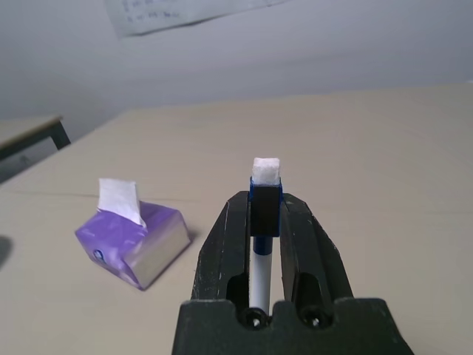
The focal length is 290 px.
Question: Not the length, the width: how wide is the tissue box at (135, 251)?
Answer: Maybe 10.9 cm.

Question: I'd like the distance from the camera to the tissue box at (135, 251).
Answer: I'd estimate 35.3 cm.

